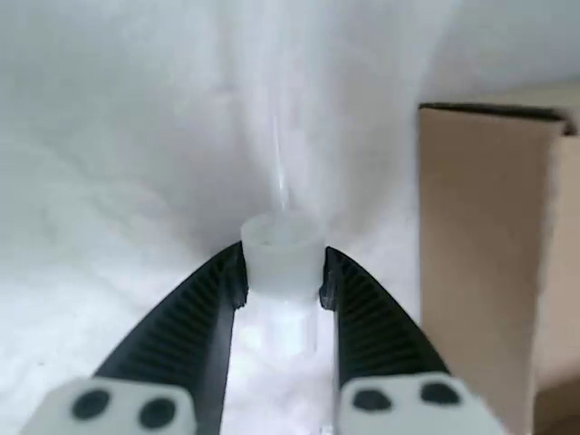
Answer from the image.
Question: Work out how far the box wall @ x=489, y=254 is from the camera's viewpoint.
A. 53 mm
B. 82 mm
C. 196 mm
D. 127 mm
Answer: D

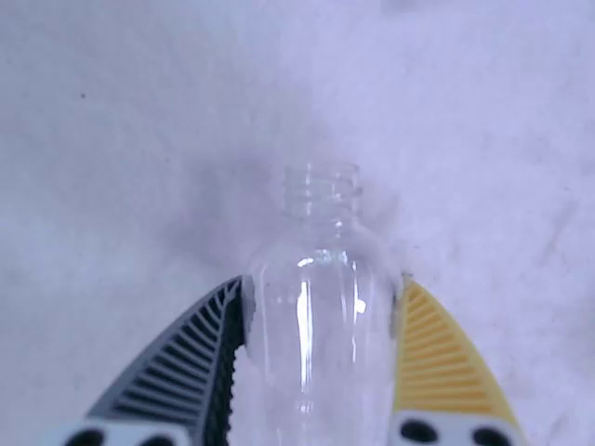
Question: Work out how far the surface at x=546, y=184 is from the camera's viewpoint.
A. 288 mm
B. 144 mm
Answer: B

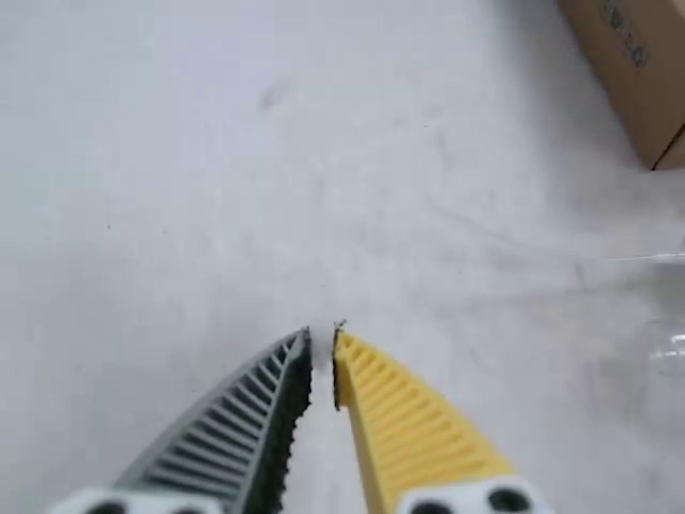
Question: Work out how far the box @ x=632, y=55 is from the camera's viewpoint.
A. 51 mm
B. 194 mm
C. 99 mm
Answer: B

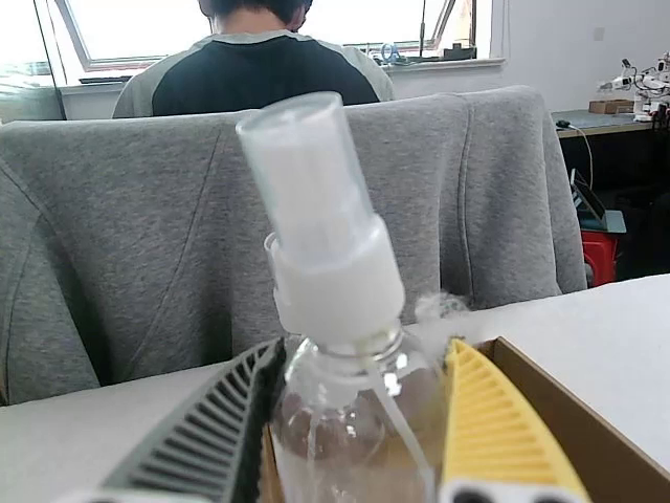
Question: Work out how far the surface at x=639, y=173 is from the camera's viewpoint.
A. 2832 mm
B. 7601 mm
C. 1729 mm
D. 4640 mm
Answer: C

